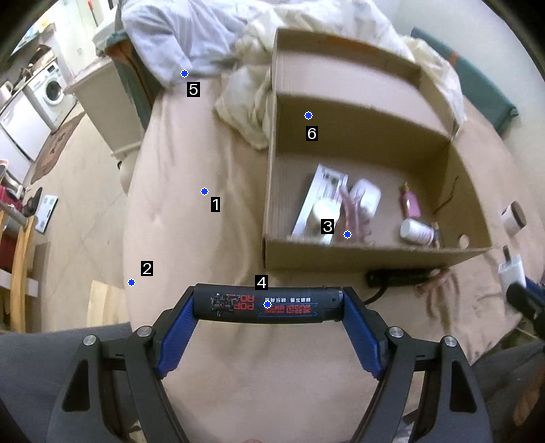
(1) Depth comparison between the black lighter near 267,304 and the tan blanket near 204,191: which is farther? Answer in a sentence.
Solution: Seen from the camera, of the black lighter near 267,304 and the tan blanket near 204,191 the further one is the tan blanket.
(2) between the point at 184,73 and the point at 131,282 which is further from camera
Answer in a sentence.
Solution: Seen from the camera, of the point at 184,73 and the point at 131,282 the further one is the point at 184,73.
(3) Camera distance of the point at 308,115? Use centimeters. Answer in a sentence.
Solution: The point at 308,115 lies at roughly 23.0 centimeters from the camera.
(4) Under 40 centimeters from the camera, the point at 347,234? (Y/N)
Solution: Y.
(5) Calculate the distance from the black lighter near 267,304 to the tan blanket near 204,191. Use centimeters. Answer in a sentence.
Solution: The distance from the black lighter near 267,304 to the tan blanket near 204,191 is 20.9 centimeters.
